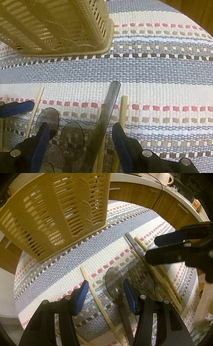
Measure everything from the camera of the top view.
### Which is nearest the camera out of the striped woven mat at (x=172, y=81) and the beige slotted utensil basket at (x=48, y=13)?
The beige slotted utensil basket

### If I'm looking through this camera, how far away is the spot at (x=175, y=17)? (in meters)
0.190 m

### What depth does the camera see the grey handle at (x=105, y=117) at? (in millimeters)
170 mm

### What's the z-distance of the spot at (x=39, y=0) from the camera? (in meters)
0.101 m

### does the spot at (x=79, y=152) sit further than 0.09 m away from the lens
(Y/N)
Y

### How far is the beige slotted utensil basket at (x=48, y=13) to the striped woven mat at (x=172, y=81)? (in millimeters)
164 mm

